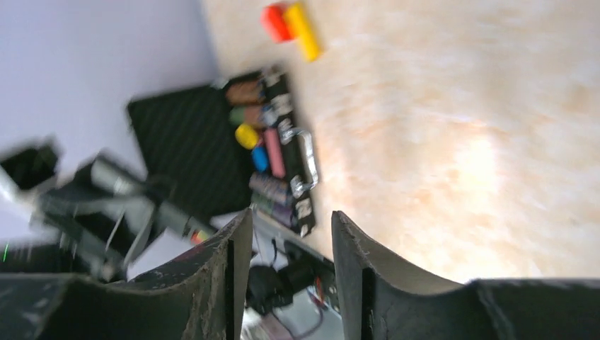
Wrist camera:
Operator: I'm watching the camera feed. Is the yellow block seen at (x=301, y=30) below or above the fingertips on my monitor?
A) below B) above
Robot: B) above
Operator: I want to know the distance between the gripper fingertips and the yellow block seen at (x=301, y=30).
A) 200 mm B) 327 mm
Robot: B) 327 mm
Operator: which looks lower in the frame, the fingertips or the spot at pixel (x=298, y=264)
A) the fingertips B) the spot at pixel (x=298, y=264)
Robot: B) the spot at pixel (x=298, y=264)
